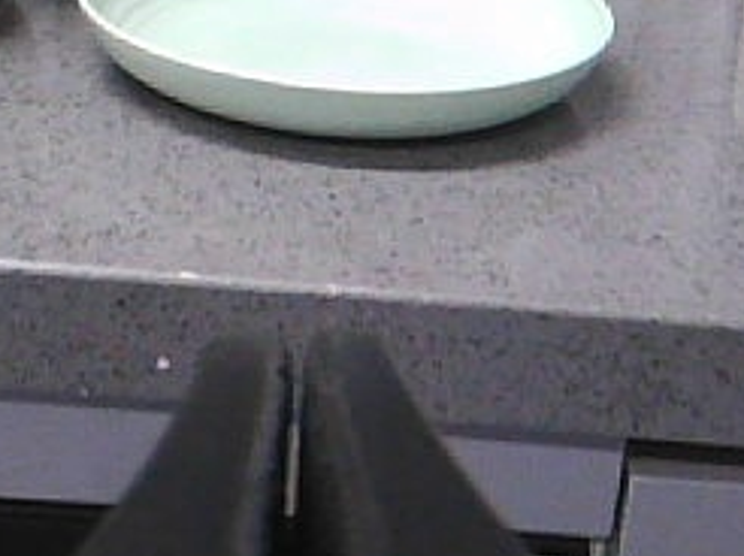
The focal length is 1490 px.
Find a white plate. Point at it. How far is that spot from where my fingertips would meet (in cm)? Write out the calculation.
Where the fingertips would meet: pixel (302, 445), depth ~ 12.0 cm
White plate: pixel (334, 28), depth ~ 58.1 cm
Ahead = object depth - fingertip depth = 58.1 - 12.0 = 46.1 cm
Right of the fingertips ~ 1.3 cm
Down from the fingertips ~ -4.7 cm
Total distance = sqrt(ahead**2 + right**2 + down**2) = sqrt(46.1**2 + 1.3**2 + (-4.7)**2) = 46.4 cm
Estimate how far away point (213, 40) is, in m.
0.558
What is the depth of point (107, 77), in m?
0.535
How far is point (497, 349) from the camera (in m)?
0.408
